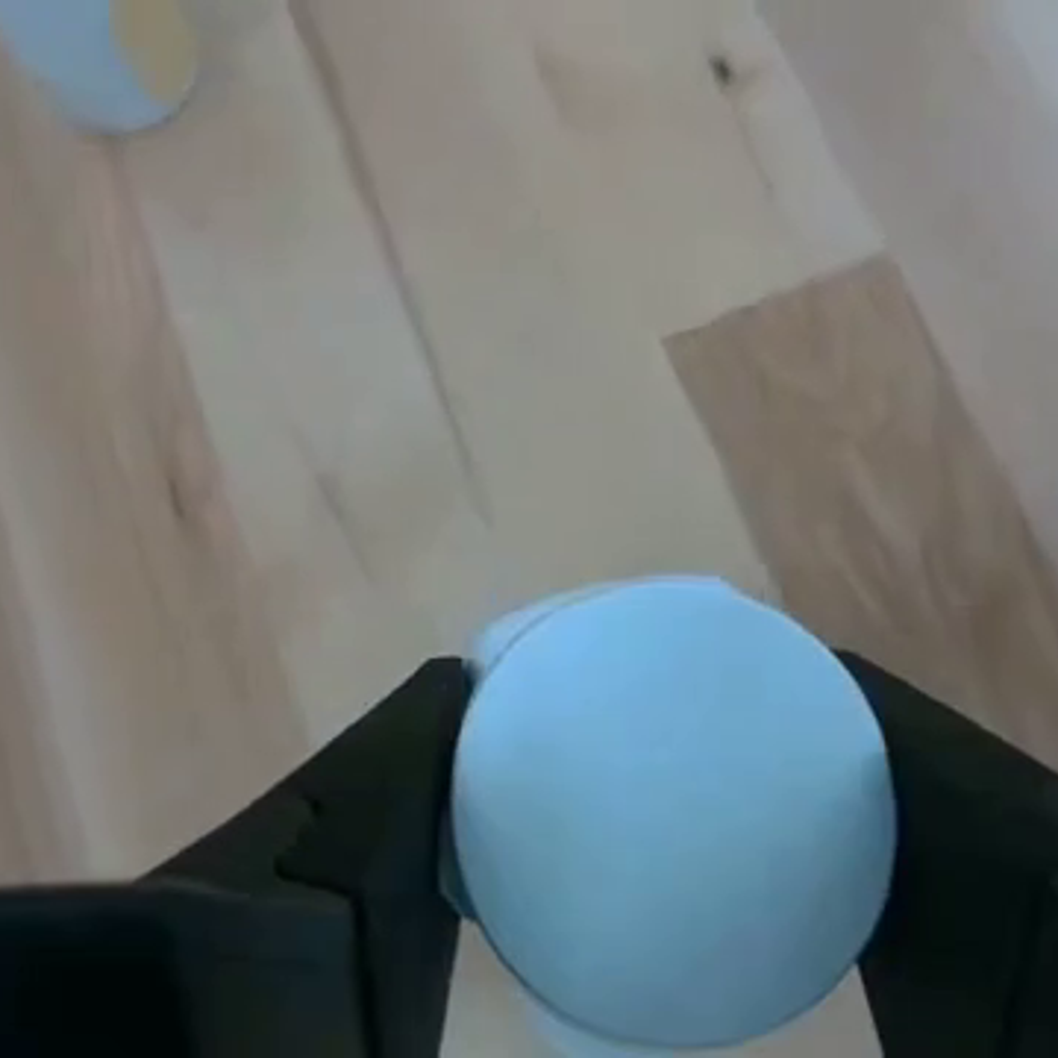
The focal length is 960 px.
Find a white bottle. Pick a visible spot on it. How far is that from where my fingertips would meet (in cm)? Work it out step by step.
Where the fingertips would meet: pixel (629, 705), depth: about 11.0 cm
White bottle: pixel (110, 48), depth: about 17.9 cm
Forward = object depth - fingertip depth = 17.9 - 11.0 = 6.9 cm
Right of the fingertips: about -9.2 cm
Down from the fingertips: about -11.2 cm
Distance = sqrt(forward^2 + right^2 + down^2) = sqrt(6.9^2 + (-9.2)^2 + (-11.2)^2) = 16.1 cm
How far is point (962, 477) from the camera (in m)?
0.17
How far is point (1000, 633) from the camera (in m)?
0.17
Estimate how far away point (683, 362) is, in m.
0.18
